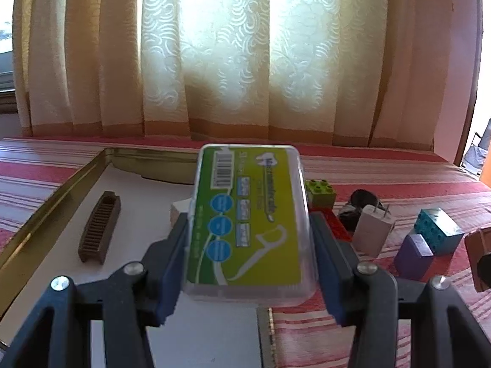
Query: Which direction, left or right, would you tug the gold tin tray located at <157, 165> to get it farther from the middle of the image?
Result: Left
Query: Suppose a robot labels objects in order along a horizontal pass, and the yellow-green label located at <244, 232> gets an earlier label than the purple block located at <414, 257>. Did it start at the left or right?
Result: Left
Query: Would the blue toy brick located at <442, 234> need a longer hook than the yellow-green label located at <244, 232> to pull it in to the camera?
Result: Yes
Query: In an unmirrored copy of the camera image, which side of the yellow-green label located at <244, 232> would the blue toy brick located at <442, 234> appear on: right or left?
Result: Right
